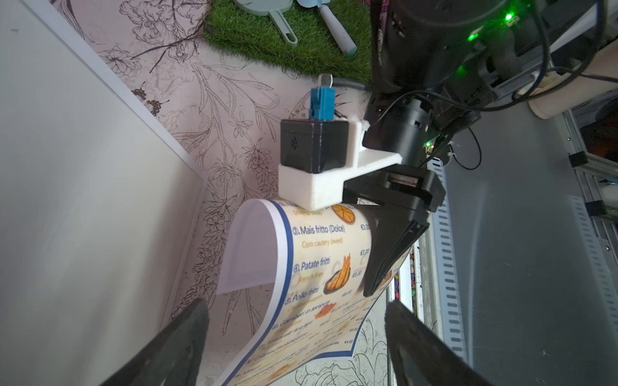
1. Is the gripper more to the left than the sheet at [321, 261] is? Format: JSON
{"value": true}
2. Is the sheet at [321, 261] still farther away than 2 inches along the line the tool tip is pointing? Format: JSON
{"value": false}
